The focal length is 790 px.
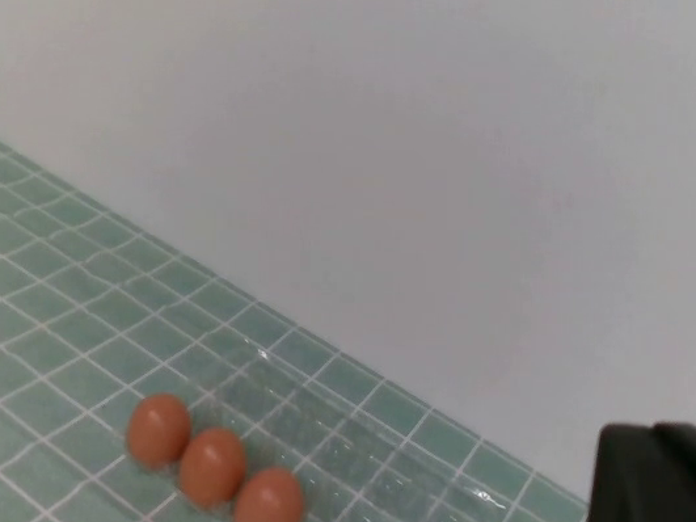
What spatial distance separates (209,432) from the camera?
0.521 metres

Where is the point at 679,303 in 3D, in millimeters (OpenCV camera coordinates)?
(219, 28, 532)

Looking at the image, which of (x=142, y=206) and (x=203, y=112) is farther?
(x=142, y=206)

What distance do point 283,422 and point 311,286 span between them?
13.3 cm

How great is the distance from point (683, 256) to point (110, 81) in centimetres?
50.6

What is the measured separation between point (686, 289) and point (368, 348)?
0.271m

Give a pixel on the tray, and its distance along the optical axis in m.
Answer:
[368,462], 0.609 m

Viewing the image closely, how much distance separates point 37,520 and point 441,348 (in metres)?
0.325

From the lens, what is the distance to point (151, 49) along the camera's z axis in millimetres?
686

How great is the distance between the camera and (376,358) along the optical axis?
69.5cm

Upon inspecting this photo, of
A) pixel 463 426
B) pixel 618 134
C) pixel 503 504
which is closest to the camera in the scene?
pixel 618 134

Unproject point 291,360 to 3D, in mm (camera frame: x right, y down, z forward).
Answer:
(-49, 86, 684)

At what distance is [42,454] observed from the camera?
53.8cm

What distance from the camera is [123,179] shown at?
772 mm

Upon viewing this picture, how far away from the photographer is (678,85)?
1.563 ft

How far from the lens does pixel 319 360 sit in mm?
694

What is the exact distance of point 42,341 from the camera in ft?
2.053

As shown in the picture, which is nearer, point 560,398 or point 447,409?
point 560,398
